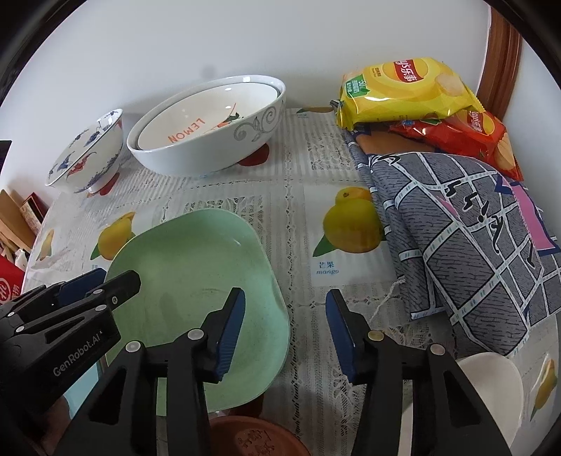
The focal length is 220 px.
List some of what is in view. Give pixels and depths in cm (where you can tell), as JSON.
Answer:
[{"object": "brown dish", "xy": [252, 438]}, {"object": "pale green plate", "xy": [196, 267], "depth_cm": 16.5}, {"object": "grey checked cloth", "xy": [466, 246], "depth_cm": 9.3}, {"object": "white dish", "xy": [491, 379]}]

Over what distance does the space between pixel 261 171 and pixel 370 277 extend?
0.497 feet

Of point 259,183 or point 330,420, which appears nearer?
point 330,420

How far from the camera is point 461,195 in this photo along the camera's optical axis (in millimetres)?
137

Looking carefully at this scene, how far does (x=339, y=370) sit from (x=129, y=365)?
0.397 feet

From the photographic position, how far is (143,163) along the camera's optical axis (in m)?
0.182

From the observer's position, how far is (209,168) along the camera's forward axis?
194mm

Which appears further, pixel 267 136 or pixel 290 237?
pixel 267 136

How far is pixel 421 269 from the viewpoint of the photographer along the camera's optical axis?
0.123 metres

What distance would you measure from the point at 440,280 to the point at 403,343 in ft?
0.175

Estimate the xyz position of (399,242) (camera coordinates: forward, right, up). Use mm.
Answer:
(139, 82, -2)

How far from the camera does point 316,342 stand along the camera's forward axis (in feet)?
0.432

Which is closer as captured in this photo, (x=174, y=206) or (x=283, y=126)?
(x=174, y=206)

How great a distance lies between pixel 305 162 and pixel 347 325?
18.4cm

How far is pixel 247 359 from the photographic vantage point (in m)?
0.126

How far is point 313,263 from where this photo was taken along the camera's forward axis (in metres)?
0.162

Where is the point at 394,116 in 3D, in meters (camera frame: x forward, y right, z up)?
(0.196, 0.125, 0.141)

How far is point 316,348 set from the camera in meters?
0.129
